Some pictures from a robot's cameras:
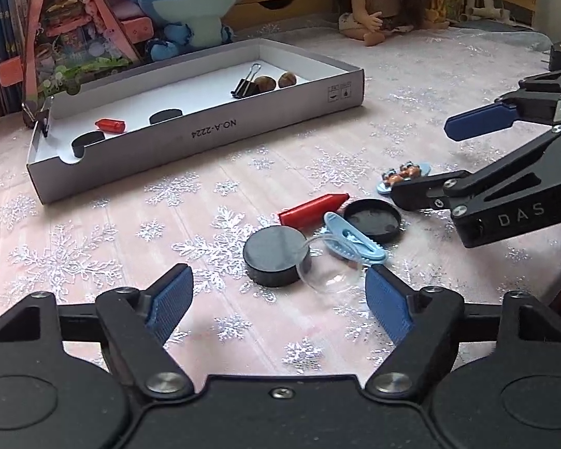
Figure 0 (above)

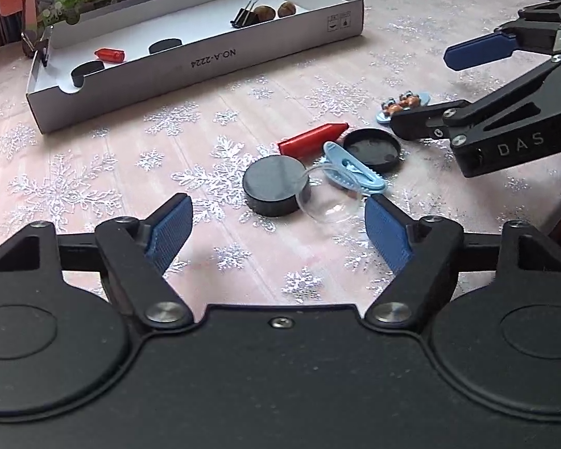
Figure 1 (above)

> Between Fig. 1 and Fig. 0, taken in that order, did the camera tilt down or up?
up
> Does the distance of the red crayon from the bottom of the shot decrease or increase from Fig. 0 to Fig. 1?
increase
